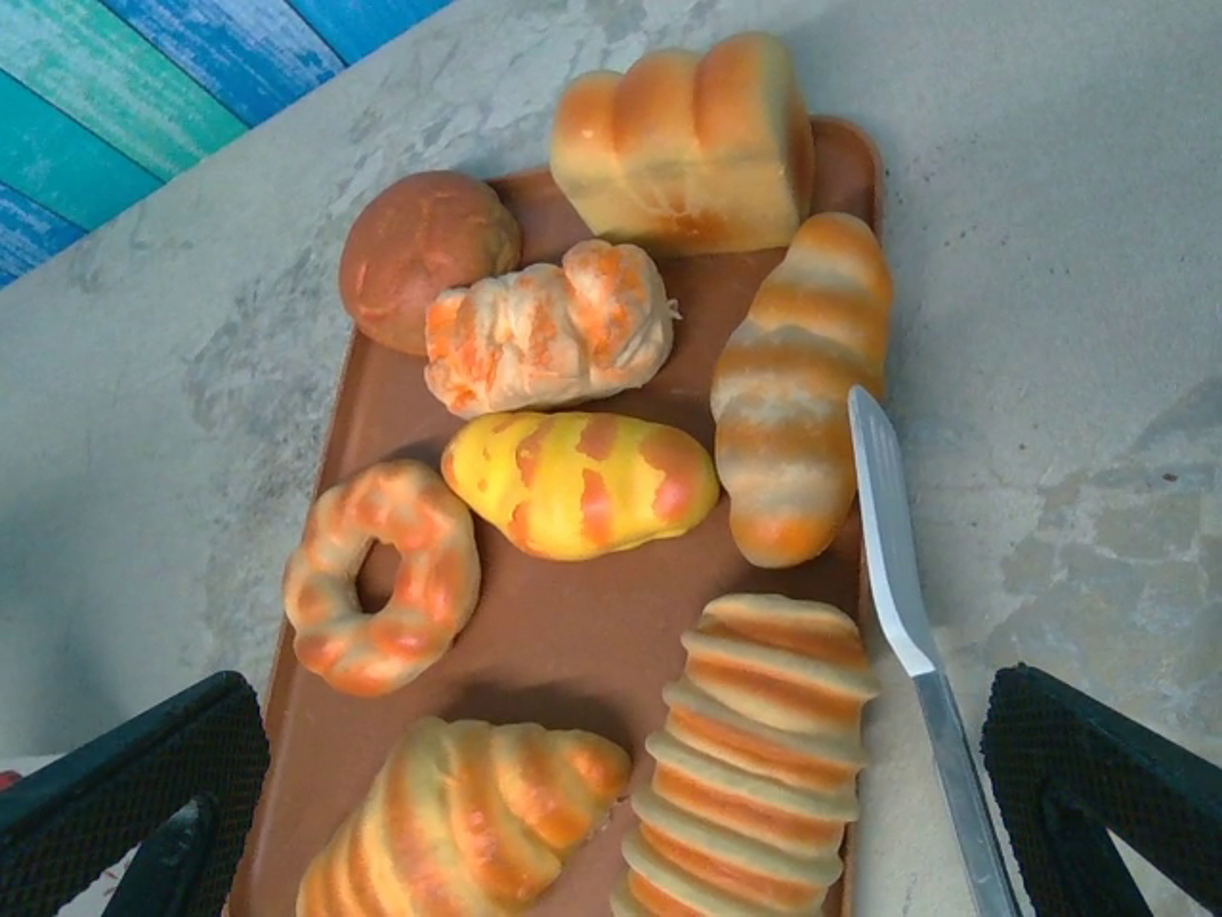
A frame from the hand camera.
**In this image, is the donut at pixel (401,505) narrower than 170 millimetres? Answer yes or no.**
yes

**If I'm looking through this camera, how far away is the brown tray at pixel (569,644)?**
Approximately 11.9 inches.

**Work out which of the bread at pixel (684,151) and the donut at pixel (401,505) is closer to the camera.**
The bread is nearer.

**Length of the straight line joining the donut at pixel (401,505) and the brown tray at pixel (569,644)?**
roughly 3.8 inches

